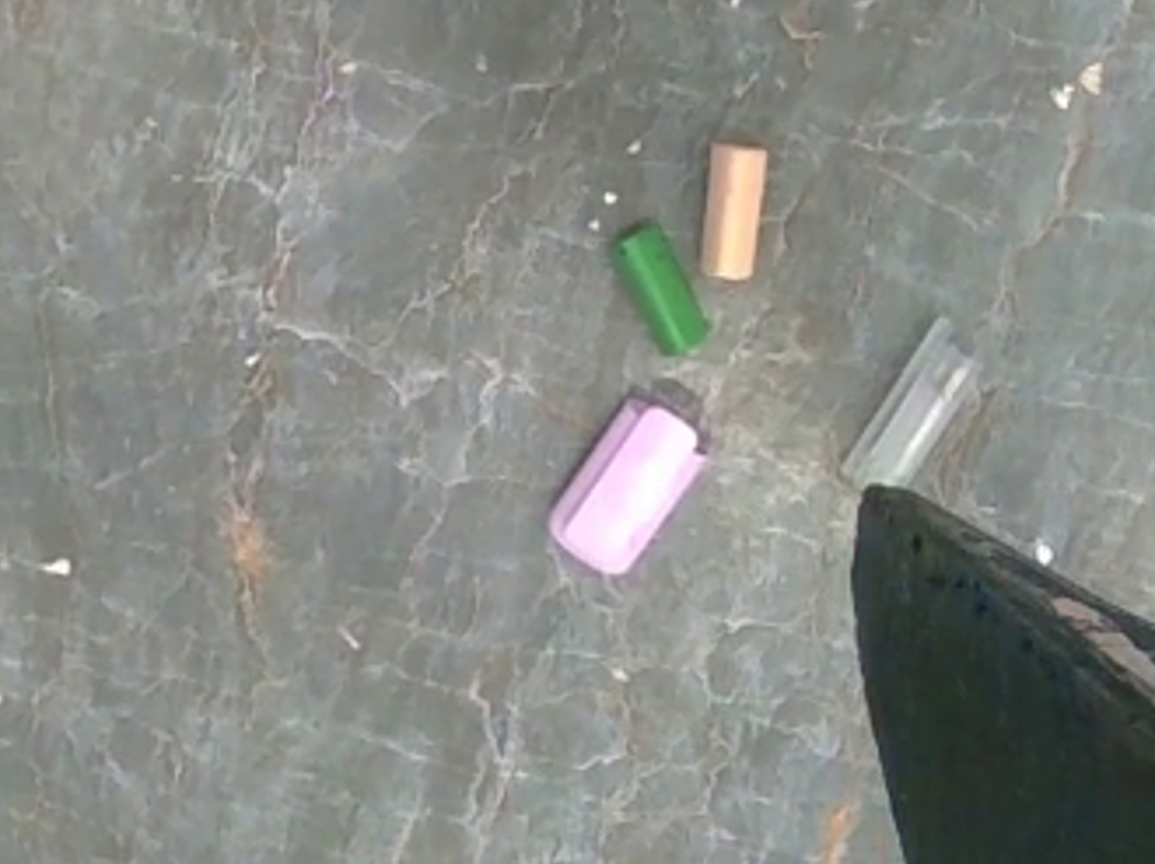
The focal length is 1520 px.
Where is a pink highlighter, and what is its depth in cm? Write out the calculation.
Position in the image: (635, 480)
Edge pixels: (582, 557), (681, 409)
Size in the image = sqrt((681 - 582)^2 + (557 - 409)^2) = 178 px
Actual size ≈ 4.3 cm
Distance = focal length * actual size / size in the image = 1520 * 4.3 / 178 = 36.7 cm
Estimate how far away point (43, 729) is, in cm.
43.2
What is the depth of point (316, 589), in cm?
40.3
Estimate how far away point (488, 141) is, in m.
0.37
